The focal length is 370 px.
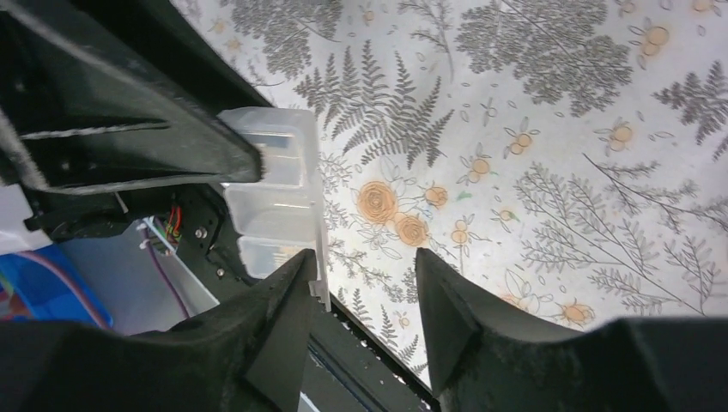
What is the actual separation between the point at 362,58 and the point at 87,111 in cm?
23.1

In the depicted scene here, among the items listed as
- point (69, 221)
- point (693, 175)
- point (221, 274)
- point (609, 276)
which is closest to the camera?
point (693, 175)

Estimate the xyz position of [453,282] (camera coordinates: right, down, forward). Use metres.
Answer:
(0.024, 0.020, 0.104)

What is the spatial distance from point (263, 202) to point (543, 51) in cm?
22.0

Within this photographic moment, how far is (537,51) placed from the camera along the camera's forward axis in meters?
0.257

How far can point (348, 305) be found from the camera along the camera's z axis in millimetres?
380

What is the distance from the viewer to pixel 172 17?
0.146 metres

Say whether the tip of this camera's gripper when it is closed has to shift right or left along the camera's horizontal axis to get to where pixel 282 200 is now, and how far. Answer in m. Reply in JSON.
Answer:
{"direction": "left", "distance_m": 0.035}

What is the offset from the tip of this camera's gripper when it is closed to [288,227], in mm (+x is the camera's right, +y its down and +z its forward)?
(-34, -11, 14)

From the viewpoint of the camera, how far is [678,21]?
22.0 centimetres

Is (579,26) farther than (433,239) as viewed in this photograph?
No

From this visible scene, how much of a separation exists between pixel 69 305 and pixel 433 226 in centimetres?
63.2

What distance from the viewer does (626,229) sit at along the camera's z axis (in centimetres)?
25.3

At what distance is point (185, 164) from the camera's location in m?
0.142

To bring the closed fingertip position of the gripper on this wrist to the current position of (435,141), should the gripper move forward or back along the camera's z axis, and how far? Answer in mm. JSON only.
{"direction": "forward", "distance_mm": 155}

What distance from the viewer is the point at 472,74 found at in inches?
11.03

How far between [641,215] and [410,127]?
0.178 meters

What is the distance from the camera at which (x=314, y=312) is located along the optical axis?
40.4 cm

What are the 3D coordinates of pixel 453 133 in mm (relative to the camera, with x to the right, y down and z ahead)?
(69, -61, 296)

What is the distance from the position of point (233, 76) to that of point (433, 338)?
0.420 feet

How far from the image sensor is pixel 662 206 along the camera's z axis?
0.790 ft

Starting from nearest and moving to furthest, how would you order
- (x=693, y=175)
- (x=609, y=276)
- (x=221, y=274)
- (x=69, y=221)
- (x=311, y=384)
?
(x=693, y=175), (x=609, y=276), (x=69, y=221), (x=311, y=384), (x=221, y=274)

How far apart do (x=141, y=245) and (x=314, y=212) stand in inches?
18.87

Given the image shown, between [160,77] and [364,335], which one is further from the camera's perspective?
[364,335]

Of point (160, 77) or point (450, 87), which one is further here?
point (450, 87)

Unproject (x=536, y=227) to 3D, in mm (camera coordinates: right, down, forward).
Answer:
(128, 13, 280)

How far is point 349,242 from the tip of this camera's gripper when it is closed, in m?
0.217
